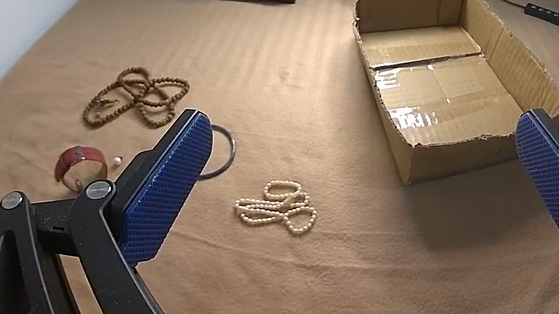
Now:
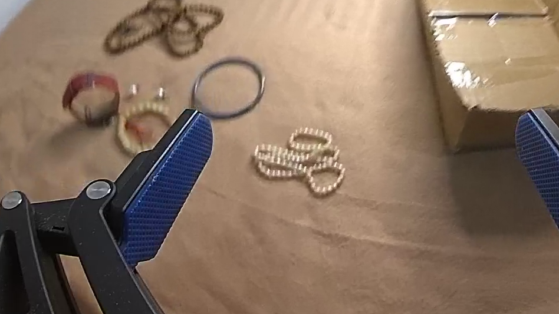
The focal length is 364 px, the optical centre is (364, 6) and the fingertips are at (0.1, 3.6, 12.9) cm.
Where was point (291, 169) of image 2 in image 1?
[269, 215]
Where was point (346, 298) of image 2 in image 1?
out of view
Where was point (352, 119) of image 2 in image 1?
[315, 168]
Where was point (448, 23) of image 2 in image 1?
[390, 73]
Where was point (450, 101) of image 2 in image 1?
[397, 142]
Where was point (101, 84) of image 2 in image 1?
[89, 157]
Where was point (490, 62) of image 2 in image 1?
[432, 104]
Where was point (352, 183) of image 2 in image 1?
[324, 222]
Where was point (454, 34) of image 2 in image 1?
[396, 83]
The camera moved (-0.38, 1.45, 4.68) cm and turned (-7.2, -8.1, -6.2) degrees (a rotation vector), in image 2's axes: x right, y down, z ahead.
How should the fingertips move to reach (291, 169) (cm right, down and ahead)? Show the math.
In image 1: (269, 215)
Lens distortion: too large to triangulate
Estimated depth ≈ 25.4 cm
Right of the camera ≈ -5.6 cm
Down from the camera ≈ 12.4 cm
Offset = (right, down, depth) - fingertips = (-5.6, 12.4, 25.4) - (0.1, 3.6, 12.9) = (-5.7, 8.8, 12.5) cm
Between the fingers? no
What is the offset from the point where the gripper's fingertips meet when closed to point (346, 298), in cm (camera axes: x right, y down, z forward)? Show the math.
In image 1: out of view, so can't triangulate
Estimated depth ≈ 17.7 cm
Right of the camera ≈ -1.1 cm
Down from the camera ≈ 18.8 cm
Offset = (right, down, depth) - fingertips = (-1.1, 18.8, 17.7) - (0.1, 3.6, 12.9) = (-1.2, 15.2, 4.8) cm
Between the fingers? no
